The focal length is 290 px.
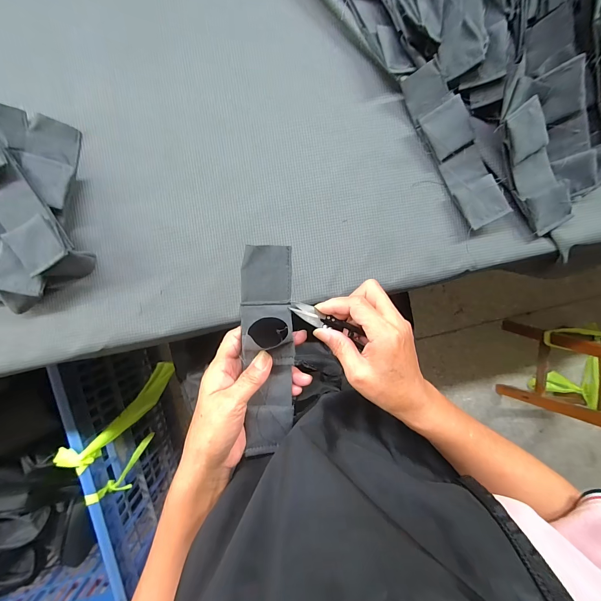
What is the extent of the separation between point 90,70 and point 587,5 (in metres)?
0.550

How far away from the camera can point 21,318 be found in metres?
0.344

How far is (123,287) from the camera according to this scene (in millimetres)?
349

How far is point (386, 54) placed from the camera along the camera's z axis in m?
0.338

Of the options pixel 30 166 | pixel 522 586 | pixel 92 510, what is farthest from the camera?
pixel 92 510

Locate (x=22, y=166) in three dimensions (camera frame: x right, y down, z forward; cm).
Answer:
(-28.9, -13.9, 30.7)

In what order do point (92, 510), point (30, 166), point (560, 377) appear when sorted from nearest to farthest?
point (30, 166), point (92, 510), point (560, 377)

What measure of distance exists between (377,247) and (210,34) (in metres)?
0.338

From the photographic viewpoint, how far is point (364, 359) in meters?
0.244

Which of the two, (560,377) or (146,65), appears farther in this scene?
(560,377)

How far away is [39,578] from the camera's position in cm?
83.6

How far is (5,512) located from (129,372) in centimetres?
39.5

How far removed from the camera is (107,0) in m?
0.368

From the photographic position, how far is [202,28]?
1.193 ft

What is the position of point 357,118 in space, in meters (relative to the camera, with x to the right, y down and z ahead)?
(0.073, -0.230, 0.371)

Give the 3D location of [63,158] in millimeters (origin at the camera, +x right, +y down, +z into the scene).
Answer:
(-268, -161, 333)

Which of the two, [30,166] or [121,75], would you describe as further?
[121,75]

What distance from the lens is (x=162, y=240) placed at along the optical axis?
1.166 ft

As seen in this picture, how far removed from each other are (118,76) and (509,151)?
1.546 ft

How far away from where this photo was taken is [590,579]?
16.4 centimetres

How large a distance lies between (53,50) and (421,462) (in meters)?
0.630

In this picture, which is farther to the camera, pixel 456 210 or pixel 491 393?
pixel 491 393

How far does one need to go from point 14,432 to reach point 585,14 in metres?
1.226
